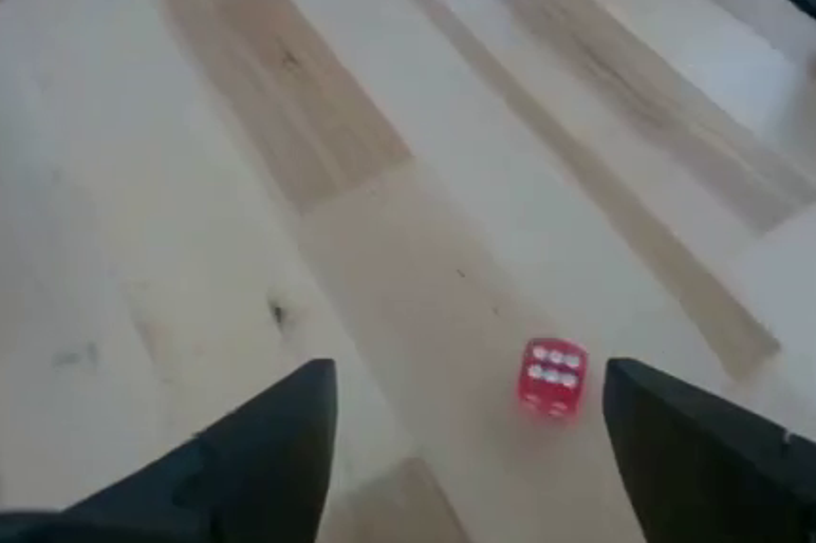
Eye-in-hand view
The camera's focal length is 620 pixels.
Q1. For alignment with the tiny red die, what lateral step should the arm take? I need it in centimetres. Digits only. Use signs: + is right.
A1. 2

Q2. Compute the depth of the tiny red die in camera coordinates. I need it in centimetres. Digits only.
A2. 14

